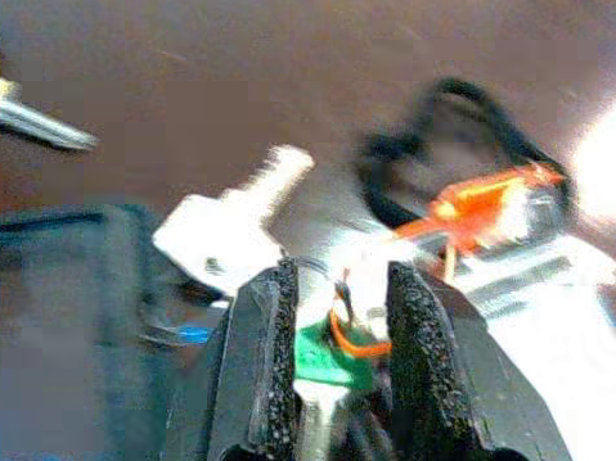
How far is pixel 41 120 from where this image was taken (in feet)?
0.54

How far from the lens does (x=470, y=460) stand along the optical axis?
0.07m

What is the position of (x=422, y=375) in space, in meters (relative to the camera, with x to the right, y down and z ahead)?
(0.017, 0.022, 0.080)

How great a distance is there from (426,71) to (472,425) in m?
0.18

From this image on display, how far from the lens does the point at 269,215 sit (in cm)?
16.4

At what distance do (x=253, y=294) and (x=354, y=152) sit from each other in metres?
0.11

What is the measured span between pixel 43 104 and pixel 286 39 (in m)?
0.10

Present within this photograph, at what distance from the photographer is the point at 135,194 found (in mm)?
162

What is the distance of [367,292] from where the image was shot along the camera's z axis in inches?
5.38

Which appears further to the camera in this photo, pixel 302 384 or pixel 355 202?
pixel 355 202

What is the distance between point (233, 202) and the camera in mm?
163

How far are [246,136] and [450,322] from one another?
120 millimetres

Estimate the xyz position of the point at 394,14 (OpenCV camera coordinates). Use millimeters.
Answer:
(40, -101, 242)

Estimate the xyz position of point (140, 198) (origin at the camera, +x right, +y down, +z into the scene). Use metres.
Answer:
(-0.053, -0.010, 0.161)

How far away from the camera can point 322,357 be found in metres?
0.12

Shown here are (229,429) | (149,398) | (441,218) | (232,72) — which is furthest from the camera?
(232,72)

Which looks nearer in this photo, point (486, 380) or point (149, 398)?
point (486, 380)

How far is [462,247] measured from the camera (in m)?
0.15

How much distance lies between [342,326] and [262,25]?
152 millimetres

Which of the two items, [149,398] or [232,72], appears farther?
[232,72]

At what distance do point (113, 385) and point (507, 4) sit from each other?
0.820 ft

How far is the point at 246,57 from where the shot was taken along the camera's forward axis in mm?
211

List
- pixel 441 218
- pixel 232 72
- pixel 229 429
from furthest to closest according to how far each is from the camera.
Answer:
1. pixel 232 72
2. pixel 441 218
3. pixel 229 429
